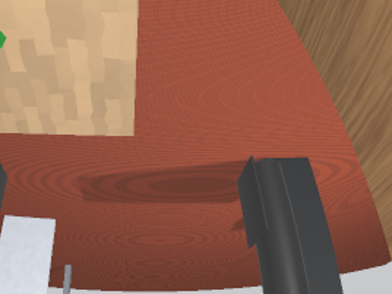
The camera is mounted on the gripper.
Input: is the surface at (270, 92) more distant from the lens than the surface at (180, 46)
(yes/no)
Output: yes
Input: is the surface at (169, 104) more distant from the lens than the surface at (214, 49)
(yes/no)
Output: yes
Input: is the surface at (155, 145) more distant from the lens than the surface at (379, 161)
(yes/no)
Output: yes
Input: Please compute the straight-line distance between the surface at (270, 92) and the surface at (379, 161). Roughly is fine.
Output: about 1.0 meters
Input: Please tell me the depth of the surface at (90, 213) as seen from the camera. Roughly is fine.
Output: about 2.2 meters
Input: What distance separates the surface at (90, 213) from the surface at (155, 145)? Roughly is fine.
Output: about 0.9 meters
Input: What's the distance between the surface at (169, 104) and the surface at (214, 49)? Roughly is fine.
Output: about 0.3 meters
